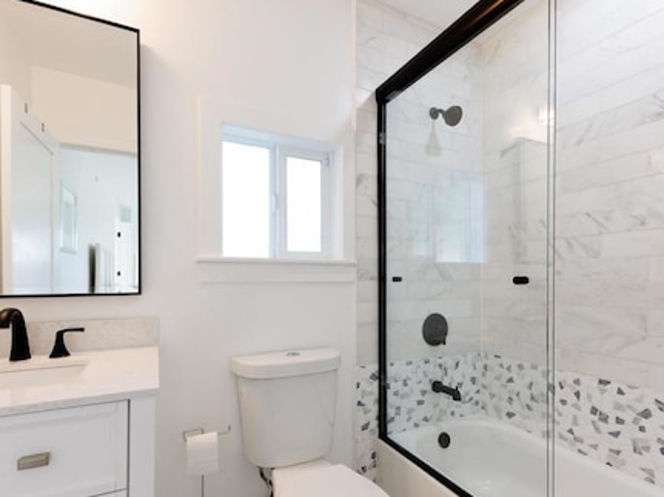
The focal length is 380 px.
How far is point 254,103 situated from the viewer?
1.56 metres

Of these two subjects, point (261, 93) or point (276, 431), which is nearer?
point (276, 431)

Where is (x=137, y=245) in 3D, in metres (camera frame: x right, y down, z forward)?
(-0.66, 0.00, 1.31)

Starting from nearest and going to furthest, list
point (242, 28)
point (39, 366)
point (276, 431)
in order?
point (39, 366) < point (276, 431) < point (242, 28)

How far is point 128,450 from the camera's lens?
810mm

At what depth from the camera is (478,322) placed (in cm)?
183

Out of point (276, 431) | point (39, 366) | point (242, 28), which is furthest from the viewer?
point (242, 28)

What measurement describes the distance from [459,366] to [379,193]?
918 mm

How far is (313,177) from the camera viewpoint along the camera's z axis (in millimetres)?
1786

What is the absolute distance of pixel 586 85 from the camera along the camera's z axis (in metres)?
1.66

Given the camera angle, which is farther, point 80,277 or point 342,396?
point 342,396

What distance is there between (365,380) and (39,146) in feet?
4.91

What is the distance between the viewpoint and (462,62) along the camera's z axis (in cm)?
166

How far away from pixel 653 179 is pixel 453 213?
2.42 feet

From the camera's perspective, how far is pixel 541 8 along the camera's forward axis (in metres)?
1.39

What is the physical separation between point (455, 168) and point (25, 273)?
68.0 inches

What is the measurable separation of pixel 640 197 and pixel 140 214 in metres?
1.84

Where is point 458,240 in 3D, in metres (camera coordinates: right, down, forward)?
(0.61, -0.03, 1.83)

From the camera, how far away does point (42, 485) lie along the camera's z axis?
74 cm

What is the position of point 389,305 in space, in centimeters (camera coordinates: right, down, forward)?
(27, 28, 177)

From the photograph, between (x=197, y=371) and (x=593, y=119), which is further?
(x=593, y=119)

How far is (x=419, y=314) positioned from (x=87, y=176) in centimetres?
142

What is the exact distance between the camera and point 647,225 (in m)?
1.43
